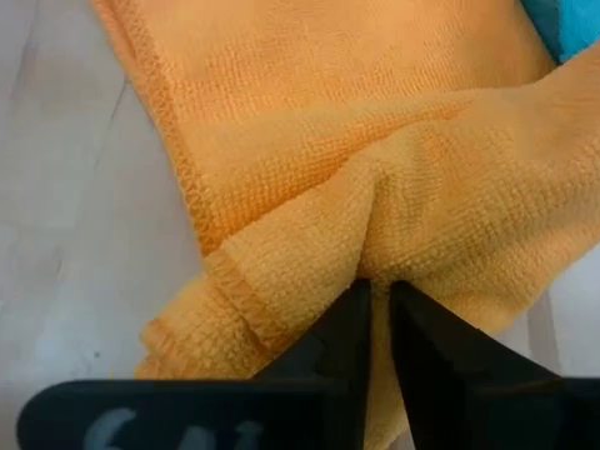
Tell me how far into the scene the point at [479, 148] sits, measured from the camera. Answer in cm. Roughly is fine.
Around 10 cm

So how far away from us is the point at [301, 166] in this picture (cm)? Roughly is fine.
Around 12 cm

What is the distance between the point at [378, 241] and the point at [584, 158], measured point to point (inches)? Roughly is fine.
Around 2 in

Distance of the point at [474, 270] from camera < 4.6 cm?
No

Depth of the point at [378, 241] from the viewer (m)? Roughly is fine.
Around 0.10 m

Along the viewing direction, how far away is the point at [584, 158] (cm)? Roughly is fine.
Around 10 cm

